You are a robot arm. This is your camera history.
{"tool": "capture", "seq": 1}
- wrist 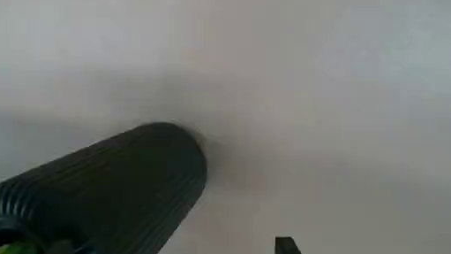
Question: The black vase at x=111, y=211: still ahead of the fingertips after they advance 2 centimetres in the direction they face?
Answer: yes

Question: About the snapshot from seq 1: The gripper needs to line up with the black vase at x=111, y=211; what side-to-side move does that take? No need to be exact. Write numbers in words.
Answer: four centimetres left

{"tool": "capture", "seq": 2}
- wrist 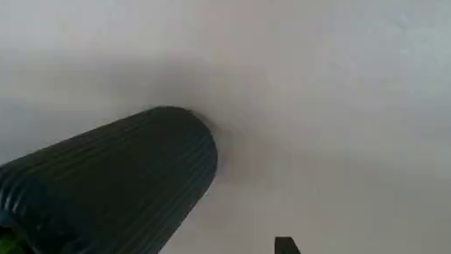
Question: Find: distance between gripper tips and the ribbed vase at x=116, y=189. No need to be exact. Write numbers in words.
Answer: four centimetres

